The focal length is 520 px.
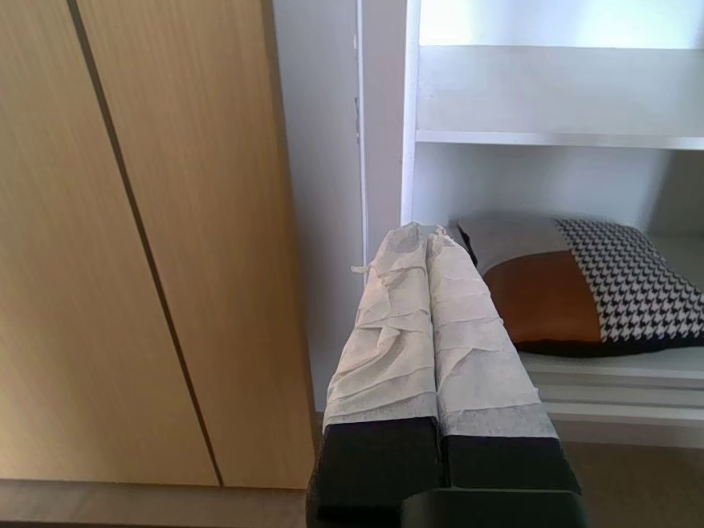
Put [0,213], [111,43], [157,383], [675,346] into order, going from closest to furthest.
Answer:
[111,43], [0,213], [157,383], [675,346]

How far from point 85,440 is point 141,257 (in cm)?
40.4

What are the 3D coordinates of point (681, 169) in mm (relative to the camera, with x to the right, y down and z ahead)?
(794, -227, 1224)

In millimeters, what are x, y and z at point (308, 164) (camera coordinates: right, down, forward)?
(-53, -121, 642)

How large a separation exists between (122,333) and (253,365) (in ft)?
0.55

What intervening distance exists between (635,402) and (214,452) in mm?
727

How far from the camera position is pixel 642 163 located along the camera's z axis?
1.22 meters

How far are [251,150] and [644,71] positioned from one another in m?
0.80

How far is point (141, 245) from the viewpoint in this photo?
22.93 inches

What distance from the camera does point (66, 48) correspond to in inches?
18.17

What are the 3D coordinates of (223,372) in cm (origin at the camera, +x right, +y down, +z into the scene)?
(-17.1, 14.5, 69.8)

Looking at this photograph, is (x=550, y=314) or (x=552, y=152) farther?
(x=552, y=152)

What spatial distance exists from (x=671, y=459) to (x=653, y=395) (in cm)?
11.3

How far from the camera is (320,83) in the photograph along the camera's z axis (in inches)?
22.86

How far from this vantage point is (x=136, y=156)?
0.52 m

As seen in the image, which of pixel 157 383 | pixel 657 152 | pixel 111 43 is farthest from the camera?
pixel 657 152

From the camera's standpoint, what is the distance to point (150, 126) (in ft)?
1.64

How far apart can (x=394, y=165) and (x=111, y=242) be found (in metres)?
0.34

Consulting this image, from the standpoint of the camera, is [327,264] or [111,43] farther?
[327,264]

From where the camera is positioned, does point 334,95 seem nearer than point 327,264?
Yes

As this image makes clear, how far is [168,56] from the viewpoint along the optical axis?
0.46m

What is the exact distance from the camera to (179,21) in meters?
0.45

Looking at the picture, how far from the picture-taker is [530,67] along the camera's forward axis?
97.3cm
